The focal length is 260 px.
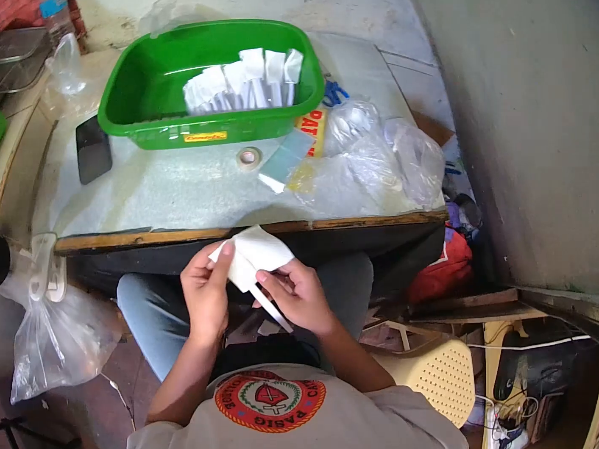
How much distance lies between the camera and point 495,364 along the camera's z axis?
63.7 centimetres

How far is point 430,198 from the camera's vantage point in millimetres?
466

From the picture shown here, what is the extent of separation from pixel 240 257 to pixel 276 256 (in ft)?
0.157

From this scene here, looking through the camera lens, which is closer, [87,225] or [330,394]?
[330,394]

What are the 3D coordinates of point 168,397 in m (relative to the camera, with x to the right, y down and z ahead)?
(-0.189, 0.251, 0.280)

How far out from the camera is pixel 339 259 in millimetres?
604

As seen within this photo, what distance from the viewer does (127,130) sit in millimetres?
309

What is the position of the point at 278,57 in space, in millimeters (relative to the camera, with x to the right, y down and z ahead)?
(-35, -310, 410)

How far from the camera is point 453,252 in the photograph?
108.4 cm

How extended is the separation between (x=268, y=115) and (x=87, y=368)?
692 millimetres

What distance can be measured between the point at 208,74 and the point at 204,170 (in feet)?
0.630

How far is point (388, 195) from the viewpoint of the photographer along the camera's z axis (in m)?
0.495

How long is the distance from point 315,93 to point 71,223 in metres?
0.506

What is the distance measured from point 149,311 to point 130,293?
68mm

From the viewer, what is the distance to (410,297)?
121.0 cm

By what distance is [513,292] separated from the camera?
0.643m

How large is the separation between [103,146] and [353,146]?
0.515 m

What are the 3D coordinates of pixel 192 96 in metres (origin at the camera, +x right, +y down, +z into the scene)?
(-0.205, -0.254, 0.432)

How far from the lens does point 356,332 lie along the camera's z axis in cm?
59.2

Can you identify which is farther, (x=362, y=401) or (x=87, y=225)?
(x=87, y=225)
